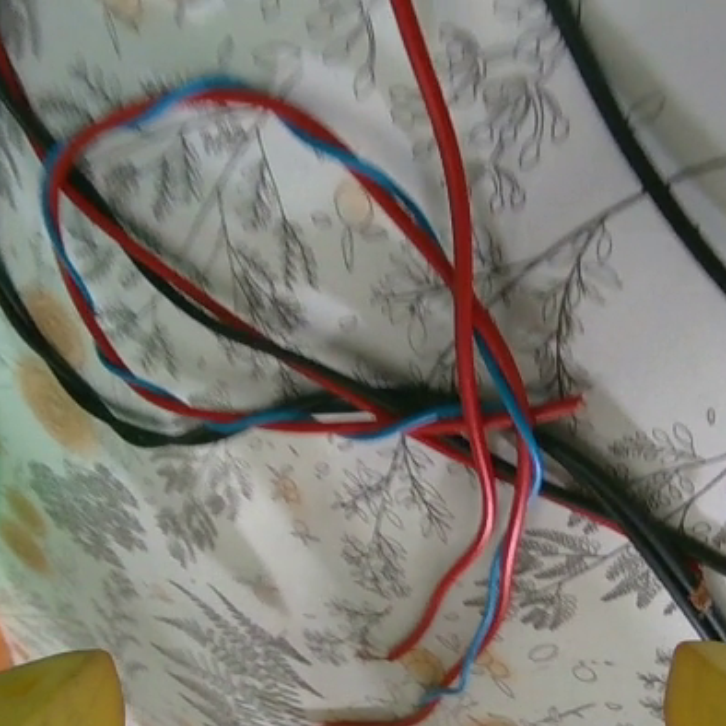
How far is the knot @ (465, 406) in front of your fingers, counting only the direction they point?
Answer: 5.7 cm more.
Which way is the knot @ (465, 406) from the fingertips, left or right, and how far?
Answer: 1.4 cm right to line up with the knot @ (465, 406).
